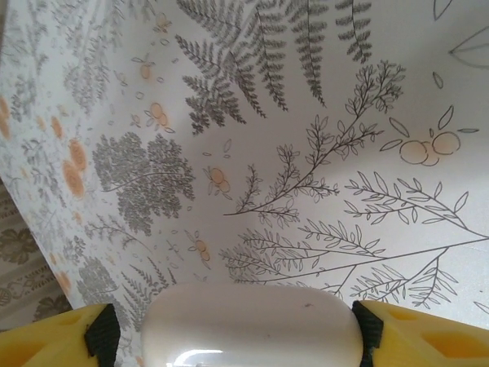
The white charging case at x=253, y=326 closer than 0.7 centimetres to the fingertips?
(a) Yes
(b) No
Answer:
b
